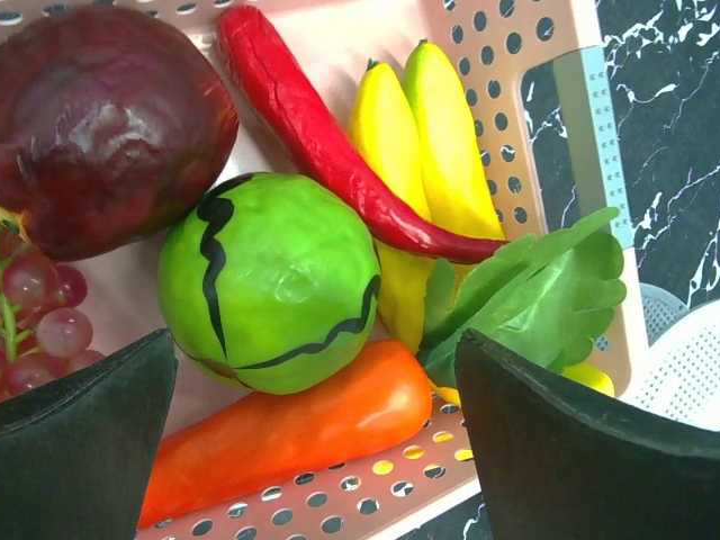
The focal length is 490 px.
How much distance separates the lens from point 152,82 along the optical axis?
13.5cm

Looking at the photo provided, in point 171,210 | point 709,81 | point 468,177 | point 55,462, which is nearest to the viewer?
point 55,462

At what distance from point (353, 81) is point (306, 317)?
0.134 metres

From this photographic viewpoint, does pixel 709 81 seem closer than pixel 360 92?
No

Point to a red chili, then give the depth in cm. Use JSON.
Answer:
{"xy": [315, 125], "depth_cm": 18.7}

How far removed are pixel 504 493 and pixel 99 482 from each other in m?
0.087

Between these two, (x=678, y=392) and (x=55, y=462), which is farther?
(x=678, y=392)

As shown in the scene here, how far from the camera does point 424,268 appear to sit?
0.680ft

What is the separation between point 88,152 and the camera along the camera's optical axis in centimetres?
12.7

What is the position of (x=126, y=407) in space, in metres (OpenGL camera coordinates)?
(-0.053, -0.031, -0.106)

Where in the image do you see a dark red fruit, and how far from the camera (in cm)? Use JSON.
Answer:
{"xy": [96, 125], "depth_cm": 12.7}

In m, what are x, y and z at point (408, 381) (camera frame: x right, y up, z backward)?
(0.019, -0.044, -0.195)

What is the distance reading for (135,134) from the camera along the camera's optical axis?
0.434ft

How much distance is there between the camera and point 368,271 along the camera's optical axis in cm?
16.4

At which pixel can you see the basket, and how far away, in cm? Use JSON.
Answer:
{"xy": [518, 68], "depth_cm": 21.0}

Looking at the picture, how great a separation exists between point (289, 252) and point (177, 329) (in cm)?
4.7

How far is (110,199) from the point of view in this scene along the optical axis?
13.3cm

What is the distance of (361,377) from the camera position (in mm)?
191

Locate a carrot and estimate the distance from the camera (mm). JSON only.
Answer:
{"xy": [293, 432], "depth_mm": 185}

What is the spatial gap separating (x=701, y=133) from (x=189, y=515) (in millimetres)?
381

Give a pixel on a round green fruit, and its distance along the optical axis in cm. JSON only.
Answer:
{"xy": [270, 276], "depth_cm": 14.6}

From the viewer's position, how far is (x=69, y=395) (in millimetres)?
86
